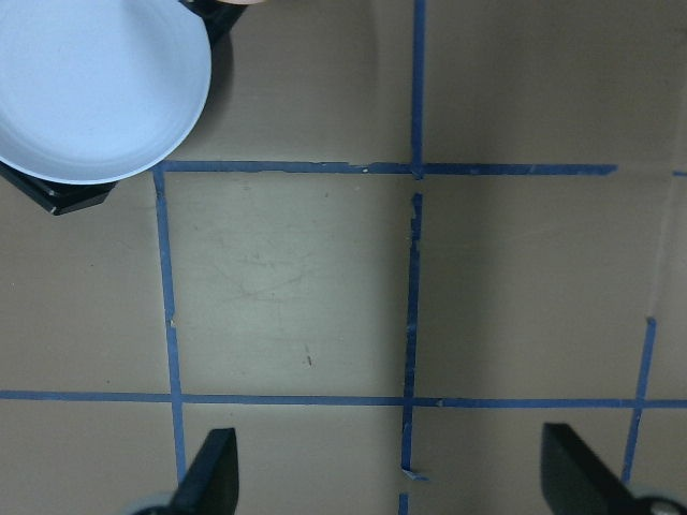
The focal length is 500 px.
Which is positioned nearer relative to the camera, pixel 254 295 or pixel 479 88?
pixel 479 88

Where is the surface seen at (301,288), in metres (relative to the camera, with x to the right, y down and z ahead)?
(-0.044, 0.028, 0.489)

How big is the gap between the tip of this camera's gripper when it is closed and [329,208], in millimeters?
328

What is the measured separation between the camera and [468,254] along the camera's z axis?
1.578 feet

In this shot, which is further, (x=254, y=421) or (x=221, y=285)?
(x=254, y=421)

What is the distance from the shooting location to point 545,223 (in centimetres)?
47.3

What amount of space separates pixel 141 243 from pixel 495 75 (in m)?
0.36

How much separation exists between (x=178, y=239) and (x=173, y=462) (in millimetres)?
248

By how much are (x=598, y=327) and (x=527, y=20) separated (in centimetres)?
30.0

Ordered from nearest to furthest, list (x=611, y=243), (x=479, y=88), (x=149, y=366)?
(x=479, y=88), (x=611, y=243), (x=149, y=366)

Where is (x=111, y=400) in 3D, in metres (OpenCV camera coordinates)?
(-0.245, 0.147, 0.519)

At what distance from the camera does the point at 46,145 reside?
41.9 centimetres

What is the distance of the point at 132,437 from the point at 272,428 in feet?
0.49

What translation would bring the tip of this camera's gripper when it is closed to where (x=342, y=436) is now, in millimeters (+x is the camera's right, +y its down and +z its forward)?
(-16, 130, 369)

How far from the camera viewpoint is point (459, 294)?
19.32 inches

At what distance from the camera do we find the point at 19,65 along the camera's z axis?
1.356 ft

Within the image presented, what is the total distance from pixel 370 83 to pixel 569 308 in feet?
0.95

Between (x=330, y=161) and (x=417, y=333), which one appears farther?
(x=417, y=333)

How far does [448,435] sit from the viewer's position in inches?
20.83

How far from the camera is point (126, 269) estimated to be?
484 millimetres

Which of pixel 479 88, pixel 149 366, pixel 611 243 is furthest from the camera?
pixel 149 366

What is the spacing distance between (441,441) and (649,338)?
0.776 ft

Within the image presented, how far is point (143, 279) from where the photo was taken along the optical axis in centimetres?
48.6

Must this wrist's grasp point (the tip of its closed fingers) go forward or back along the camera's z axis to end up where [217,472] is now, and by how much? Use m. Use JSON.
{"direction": "back", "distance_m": 0.035}

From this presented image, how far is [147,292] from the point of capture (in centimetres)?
48.9

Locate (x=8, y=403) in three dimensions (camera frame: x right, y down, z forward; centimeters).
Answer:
(-35.4, 15.1, 51.9)

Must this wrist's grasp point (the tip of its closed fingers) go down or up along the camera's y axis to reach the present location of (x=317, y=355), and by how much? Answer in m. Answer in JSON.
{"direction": "down", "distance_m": 0.040}
